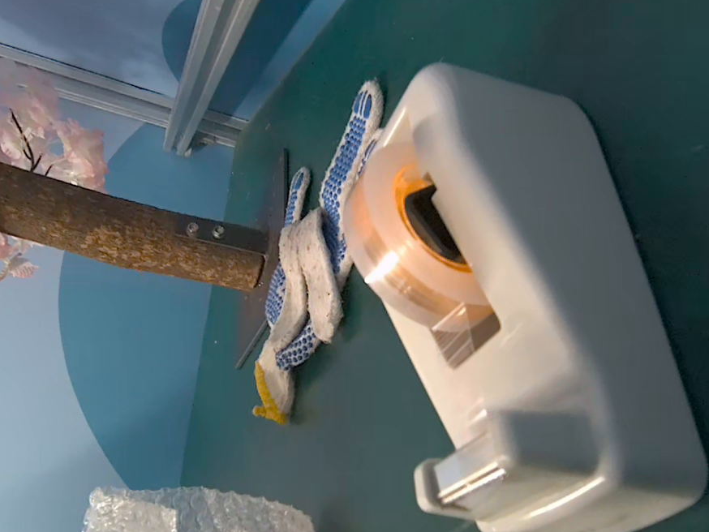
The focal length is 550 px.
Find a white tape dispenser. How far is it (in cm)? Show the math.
Pixel: (492, 250)
Edges: (401, 339), (641, 264)
Span in pixels = sqrt((641 - 401)^2 + (339 - 264)^2) = 251 px
Actual span ≈ 6.2 cm
Depth = focal length * actual span / span in pixels = 550 * 6.2 / 251 = 13.6 cm
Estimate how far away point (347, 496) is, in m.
0.270
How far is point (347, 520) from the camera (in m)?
0.266
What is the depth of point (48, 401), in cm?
77.6
